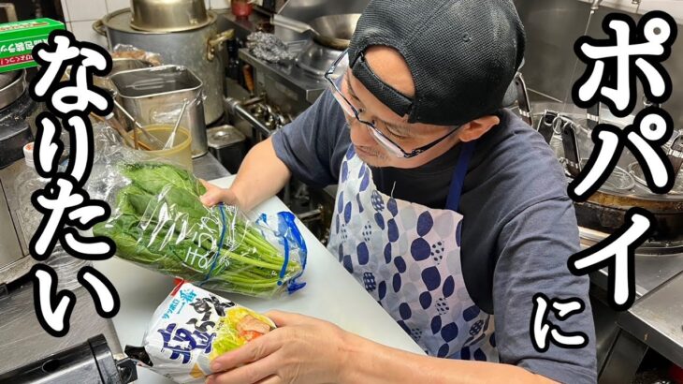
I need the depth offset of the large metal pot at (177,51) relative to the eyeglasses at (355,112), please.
About 83.1 cm further away.

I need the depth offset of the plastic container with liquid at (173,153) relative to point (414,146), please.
About 26.2 cm further away.

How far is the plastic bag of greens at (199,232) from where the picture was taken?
It's roughly 96.3 cm from the lens.

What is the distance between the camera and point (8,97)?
Depth: 98.8 cm.

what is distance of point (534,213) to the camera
Depth: 95.2 cm.

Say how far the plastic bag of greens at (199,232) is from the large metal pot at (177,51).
Straight line: 94.0 cm.

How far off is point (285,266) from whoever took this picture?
Depth: 102.8 cm.

